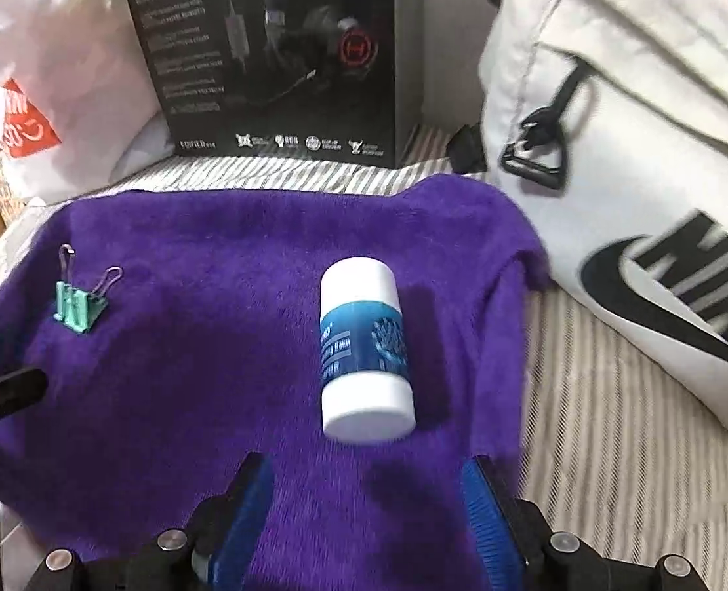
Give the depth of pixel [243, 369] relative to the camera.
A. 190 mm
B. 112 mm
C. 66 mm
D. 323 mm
A
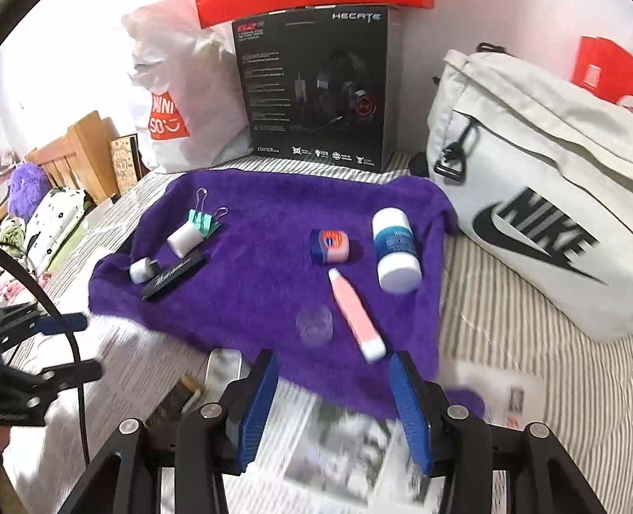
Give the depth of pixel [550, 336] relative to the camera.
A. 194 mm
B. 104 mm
A
